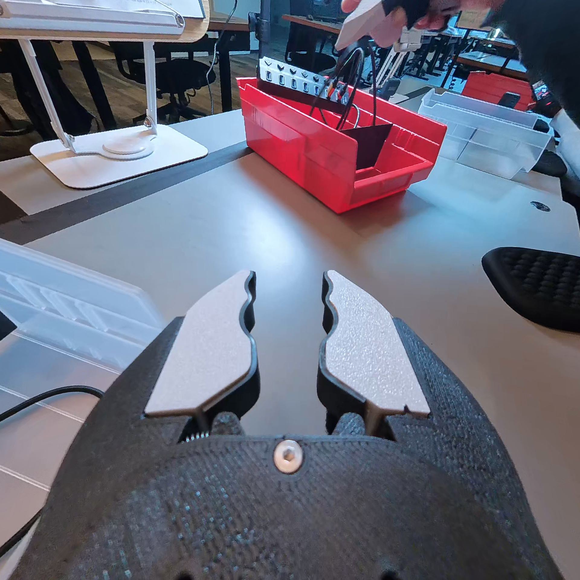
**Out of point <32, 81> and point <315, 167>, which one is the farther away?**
point <32, 81>

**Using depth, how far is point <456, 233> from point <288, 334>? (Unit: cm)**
32.5

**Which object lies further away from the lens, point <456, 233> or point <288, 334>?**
point <456, 233>

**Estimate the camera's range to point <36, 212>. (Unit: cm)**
29.1

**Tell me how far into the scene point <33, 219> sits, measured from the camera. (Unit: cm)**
28.2

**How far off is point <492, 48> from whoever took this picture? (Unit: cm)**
216.7

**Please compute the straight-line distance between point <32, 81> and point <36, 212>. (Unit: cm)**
158.9

